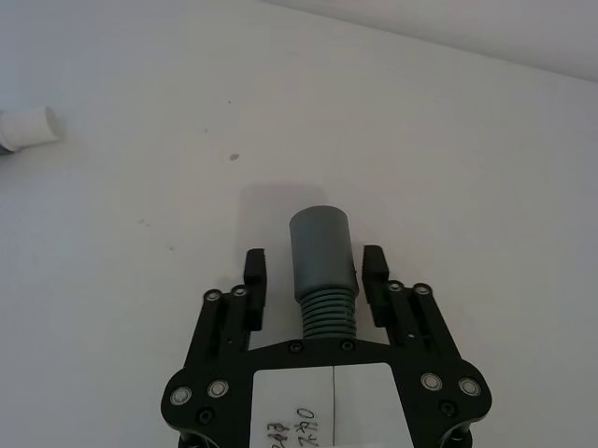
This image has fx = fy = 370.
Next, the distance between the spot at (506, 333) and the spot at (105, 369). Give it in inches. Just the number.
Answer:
7.6
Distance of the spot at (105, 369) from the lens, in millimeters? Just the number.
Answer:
178
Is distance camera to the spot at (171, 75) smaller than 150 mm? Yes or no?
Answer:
No
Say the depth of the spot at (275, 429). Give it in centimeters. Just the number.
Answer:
9.6
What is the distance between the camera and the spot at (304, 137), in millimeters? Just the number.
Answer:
220
